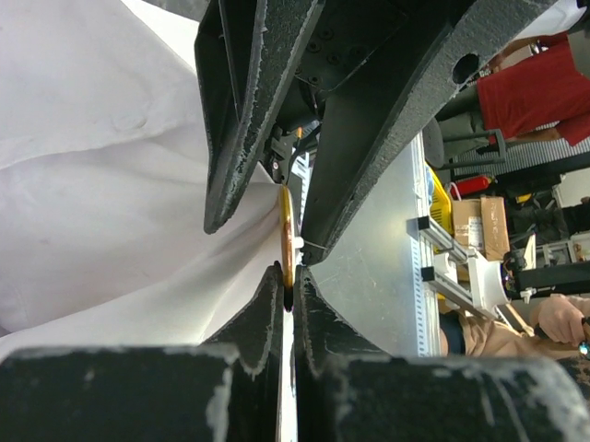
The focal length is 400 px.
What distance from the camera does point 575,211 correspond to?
4.16 m

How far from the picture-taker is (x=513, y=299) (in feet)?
3.19

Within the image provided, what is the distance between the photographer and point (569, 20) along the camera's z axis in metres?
0.36

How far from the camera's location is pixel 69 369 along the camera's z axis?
0.03 meters

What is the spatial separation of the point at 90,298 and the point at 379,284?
0.50 m

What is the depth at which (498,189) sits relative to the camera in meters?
4.40

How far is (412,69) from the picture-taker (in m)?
0.12

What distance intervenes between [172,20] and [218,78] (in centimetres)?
32.2

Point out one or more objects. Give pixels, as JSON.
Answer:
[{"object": "brooch", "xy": [286, 226]}]

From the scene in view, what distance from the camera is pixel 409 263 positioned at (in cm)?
76.2

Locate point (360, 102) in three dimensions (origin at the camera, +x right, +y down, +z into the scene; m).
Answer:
(0.022, -0.040, 0.135)

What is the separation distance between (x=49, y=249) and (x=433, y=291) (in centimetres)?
76.1

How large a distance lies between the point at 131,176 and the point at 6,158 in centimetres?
6.9

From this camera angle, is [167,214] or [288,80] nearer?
[288,80]

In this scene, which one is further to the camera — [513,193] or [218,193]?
[513,193]

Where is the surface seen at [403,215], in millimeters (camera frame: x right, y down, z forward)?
(214, -10, 787)

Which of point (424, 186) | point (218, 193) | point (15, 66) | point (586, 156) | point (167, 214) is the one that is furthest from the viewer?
point (586, 156)

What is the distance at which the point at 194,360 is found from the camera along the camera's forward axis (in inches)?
1.30
